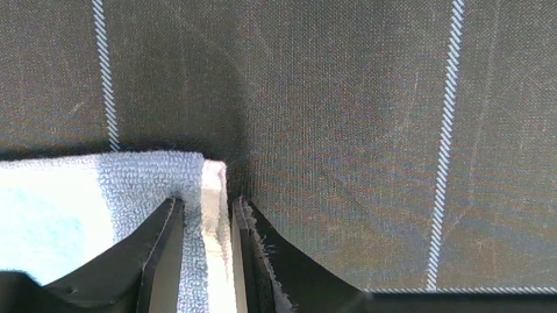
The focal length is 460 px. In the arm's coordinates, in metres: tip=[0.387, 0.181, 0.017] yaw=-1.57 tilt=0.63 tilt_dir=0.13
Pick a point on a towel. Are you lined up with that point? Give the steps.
Towel: pixel (35, 217)
Where the gripper would land if lowered straight down: (206, 213)
Gap right in the picture ≈ -0.060 m
Gap up in the picture ≈ -0.004 m
Picture right, in the arm's axes = (cos(yaw), sin(yaw)) = (cos(-1.57), sin(-1.57)) = (0.001, -1.000)
Picture up, in the arm's axes = (-sin(yaw), cos(yaw)) = (1.000, 0.001)
Move = gap right * picture right + gap up * picture up = -0.060 * (0.001, -1.000) + (-0.004) * (1.000, 0.001) = (-0.004, 0.060) m
New position = tip + move = (0.387, 0.181) + (-0.004, 0.060) = (0.383, 0.241) m
Distance to move = sqrt((-0.004)^2 + 0.060^2) = 0.060 m
Lined up (within 0.02 m)? 0.060 >= 0.02, so no
